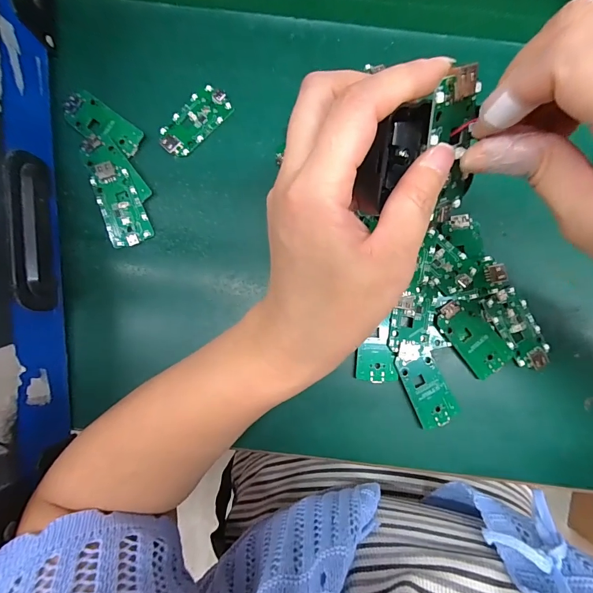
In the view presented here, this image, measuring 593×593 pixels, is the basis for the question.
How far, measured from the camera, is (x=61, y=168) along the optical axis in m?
0.281

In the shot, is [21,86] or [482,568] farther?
[21,86]

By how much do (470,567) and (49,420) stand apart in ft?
0.920

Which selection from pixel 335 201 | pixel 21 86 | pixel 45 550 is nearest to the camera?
pixel 335 201

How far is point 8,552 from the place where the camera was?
0.183m

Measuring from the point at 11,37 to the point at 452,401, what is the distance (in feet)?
1.316

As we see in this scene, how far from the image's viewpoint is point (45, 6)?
278 mm

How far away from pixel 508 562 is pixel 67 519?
243 millimetres

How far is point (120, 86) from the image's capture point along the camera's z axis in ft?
0.933

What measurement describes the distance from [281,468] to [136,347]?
0.191 meters

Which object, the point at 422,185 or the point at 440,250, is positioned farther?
the point at 440,250

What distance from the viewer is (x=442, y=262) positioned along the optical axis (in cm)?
27.0

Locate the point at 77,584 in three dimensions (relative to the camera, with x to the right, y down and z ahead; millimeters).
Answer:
(-98, 128, 162)

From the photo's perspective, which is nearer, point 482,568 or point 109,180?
point 482,568

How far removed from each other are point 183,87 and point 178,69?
0.015 metres

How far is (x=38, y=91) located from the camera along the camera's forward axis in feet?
0.869

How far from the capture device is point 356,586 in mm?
183

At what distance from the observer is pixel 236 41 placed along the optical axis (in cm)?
29.0

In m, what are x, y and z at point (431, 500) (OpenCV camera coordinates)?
(0.108, 0.163, 0.285)

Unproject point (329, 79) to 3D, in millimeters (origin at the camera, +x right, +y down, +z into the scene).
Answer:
(14, -87, 142)

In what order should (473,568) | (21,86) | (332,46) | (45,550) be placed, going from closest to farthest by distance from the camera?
(45,550) → (473,568) → (21,86) → (332,46)

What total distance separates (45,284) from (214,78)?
20.3 cm

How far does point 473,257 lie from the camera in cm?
26.8
